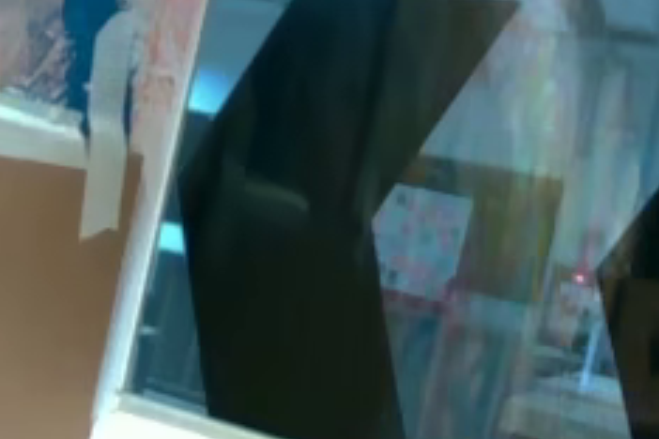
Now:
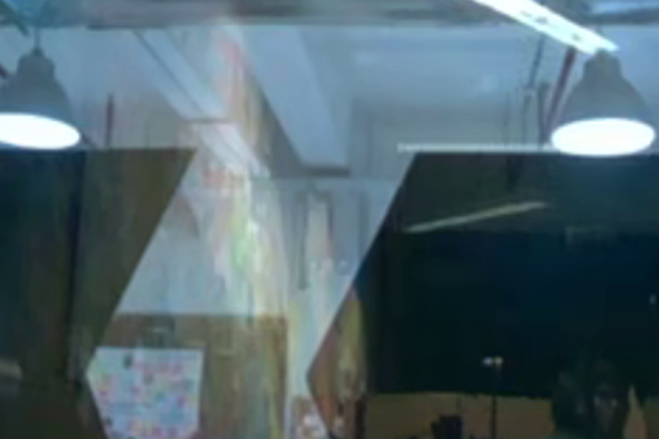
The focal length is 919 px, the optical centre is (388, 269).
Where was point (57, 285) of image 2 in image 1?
[356, 130]
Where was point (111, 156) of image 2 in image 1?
out of view
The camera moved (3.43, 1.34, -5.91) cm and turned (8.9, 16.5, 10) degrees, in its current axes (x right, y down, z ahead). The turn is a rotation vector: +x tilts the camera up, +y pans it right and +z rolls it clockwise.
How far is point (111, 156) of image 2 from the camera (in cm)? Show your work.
Match in image 1: out of view, so can't triangulate
Estimated depth ~ 87.3 cm
